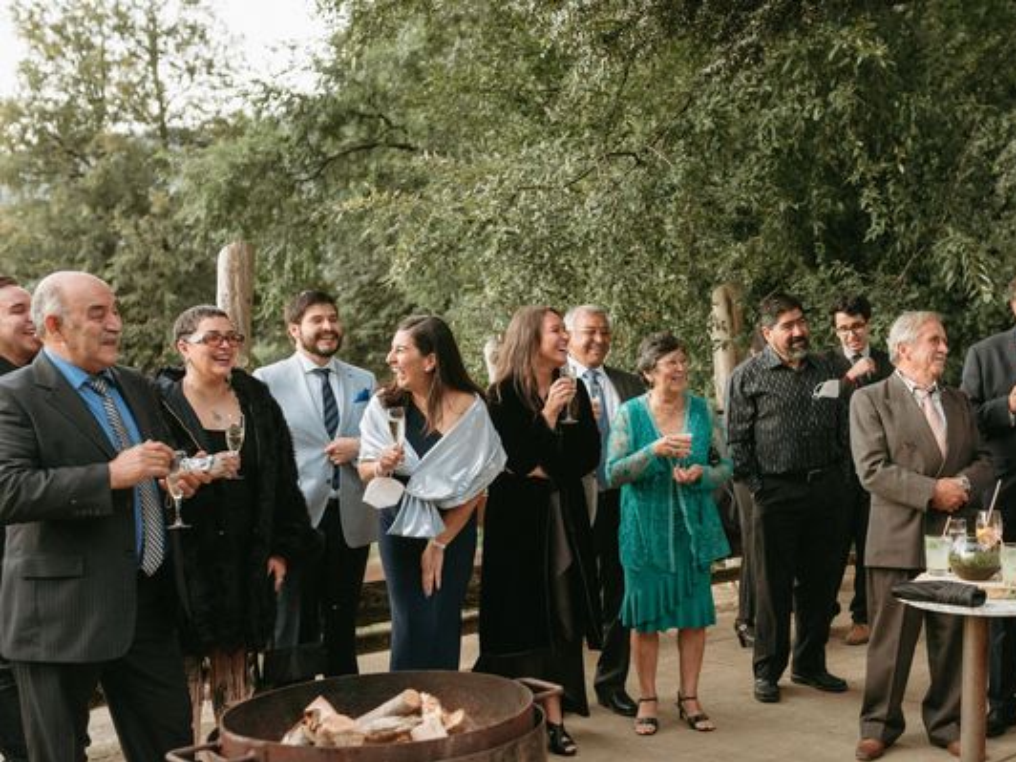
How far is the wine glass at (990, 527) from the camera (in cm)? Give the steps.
Opposite edges: (989, 511), (989, 548)
Physical span ≈ 13.2 cm
Span in the image = 548 − 511 = 37 px
Focal length ≈ 1190 px
Distance = focal length × physical span / span in the image = 1190 × 13.2 / 37 = 424.5 cm
